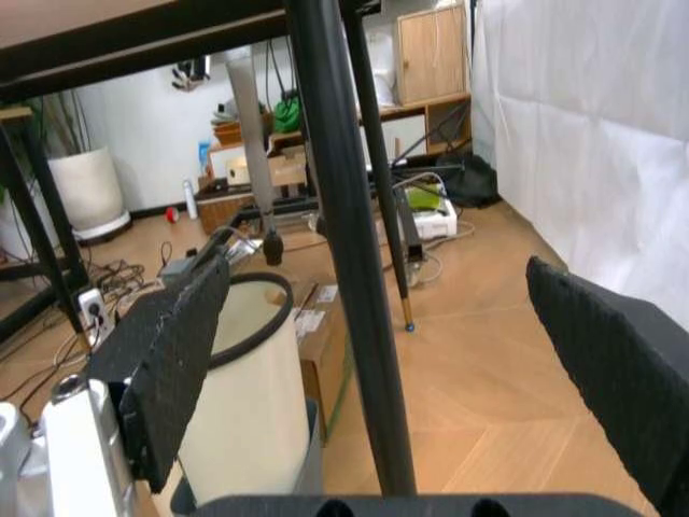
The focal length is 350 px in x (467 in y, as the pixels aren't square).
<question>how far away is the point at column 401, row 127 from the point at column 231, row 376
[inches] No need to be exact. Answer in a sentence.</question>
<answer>The Euclidean distance from the point at column 231, row 376 to the point at column 401, row 127 measures 79 inches.</answer>
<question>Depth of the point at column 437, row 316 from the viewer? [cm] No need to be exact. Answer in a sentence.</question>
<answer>The point at column 437, row 316 sits 119 centimeters from the camera.</answer>
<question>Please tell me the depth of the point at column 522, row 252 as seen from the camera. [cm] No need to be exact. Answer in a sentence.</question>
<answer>From the lens, the point at column 522, row 252 is about 142 centimeters away.</answer>
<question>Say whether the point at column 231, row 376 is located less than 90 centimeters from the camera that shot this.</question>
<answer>yep</answer>
